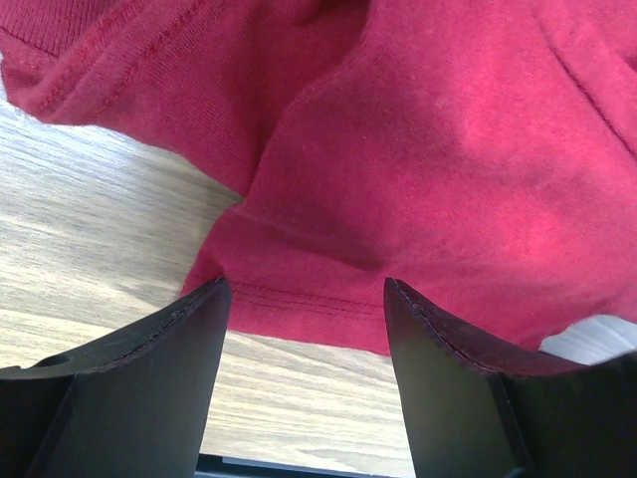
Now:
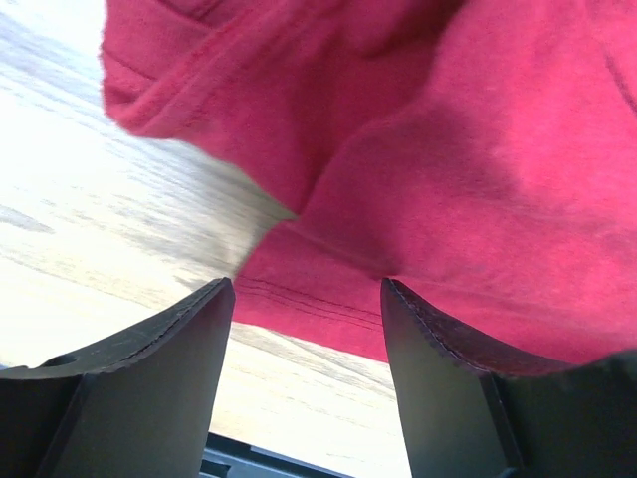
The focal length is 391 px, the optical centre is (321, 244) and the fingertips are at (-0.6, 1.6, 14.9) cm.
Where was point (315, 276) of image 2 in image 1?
[270, 265]
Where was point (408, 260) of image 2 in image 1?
[363, 234]
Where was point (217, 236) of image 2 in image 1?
[160, 234]
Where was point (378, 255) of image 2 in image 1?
[332, 232]
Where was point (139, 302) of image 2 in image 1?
[78, 318]
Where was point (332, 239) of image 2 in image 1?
[285, 222]
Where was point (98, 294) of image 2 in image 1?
[27, 315]
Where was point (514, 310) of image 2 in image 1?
[469, 275]
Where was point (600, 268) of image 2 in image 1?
[542, 220]
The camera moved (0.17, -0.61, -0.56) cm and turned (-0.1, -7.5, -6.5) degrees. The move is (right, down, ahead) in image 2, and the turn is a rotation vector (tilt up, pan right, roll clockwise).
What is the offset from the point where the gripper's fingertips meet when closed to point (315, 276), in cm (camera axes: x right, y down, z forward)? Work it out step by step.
Match in image 1: (270, 265)
Lens distortion: small
With the camera's turn undone = (270, 265) rotated by (0.1, 7.5, 6.5) degrees = (319, 261)
Parallax in y = 261 - 276 = -15 px
Pixels from centre = 261 - 244 = 17 px
Depth = (focal length * move down - pixels from centre * move ahead) / parallax = (391 * (-0.61) - 17 * (-0.56)) / (-15) = (-238.51 - (-9.52)) / (-15) = -228.99 / (-15) = 15.3 cm
Right of the camera = (x - centre x) * depth / focal length = (315 - 321) * 15.3 / 391 = -0.2 cm
Down from the camera = (y - centre y) * depth / focal length = (276 - 244) * 15.3 / 391 = 1.3 cm
Offset = (right, down, depth) - fingertips = (-0.2, 1.3, 15.3) - (-0.6, 1.6, 14.9) = (0.4, -0.3, 0.4) cm
Between the fingers? maybe
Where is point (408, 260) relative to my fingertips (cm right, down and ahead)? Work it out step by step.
Match in image 1: (363, 234)
Lens distortion: small
With the camera's turn undone = (363, 234) rotated by (0.1, 7.5, 6.5) degrees = (417, 241)
Parallax in y = 241 - 260 = -19 px
Pixels from centre = 241 - 244 = -3 px
Depth = (focal length * move down - pixels from centre * move ahead) / parallax = (391 * (-0.61) - (-3) * (-0.56)) / (-19) = (-238.51 - 1.68) / (-19) = -240.19 / (-19) = 12.6 cm
Right of the camera = (x - centre x) * depth / focal length = (408 - 321) * 12.6 / 391 = 2.8 cm
Down from the camera = (y - centre y) * depth / focal length = (260 - 244) * 12.6 / 391 = 0.5 cm
Offset = (right, down, depth) - fingertips = (2.8, 0.5, 12.6) - (-0.6, 1.6, 14.9) = (3.4, -1.1, -2.3) cm
Between the fingers? no
